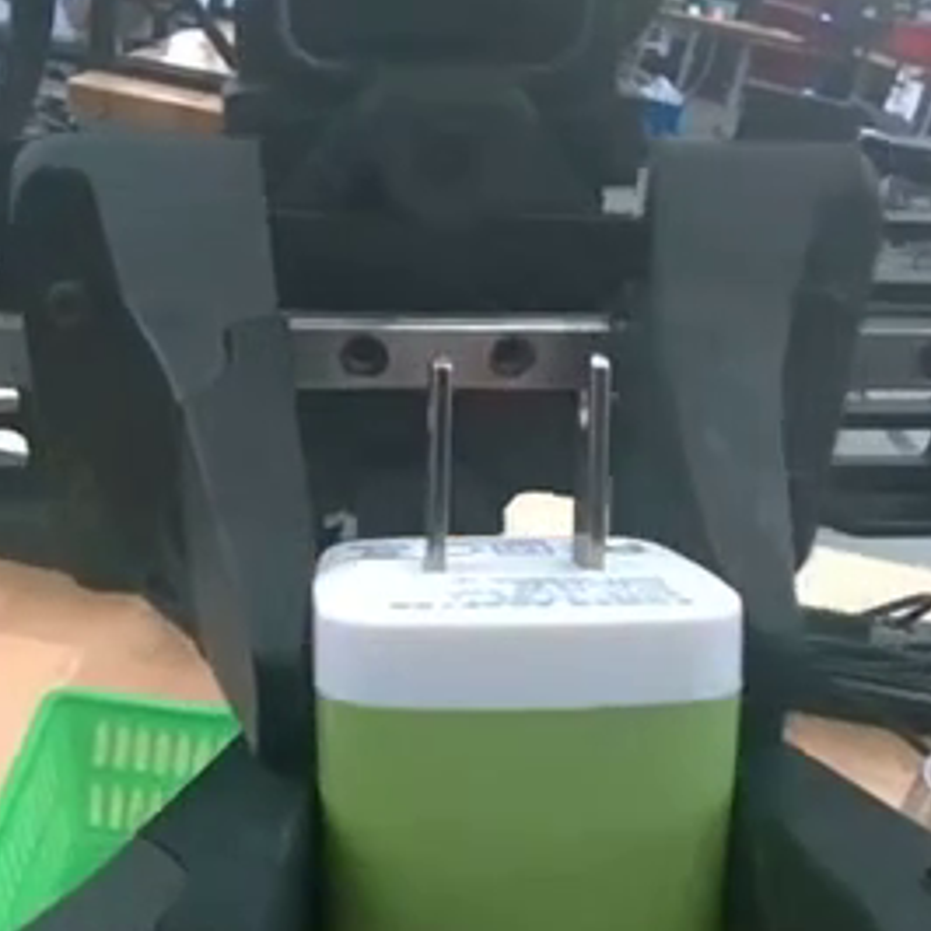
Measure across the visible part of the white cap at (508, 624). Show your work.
Actual size ≈ 3.2 cm
Edges: (316, 624), (740, 624)
Apparent size = 740 - 316 = 424 px
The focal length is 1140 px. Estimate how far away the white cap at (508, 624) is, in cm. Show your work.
Depth = focal length · actual size / apparent size = 1140 · 3.2 / 424 = 8.6 cm
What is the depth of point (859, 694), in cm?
54.6
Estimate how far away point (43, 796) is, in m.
0.362
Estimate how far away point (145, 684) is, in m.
0.488
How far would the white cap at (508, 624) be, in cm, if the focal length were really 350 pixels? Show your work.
Depth = focal length · actual size / apparent size = 350 · 3.2 / 424 = 2.6 cm
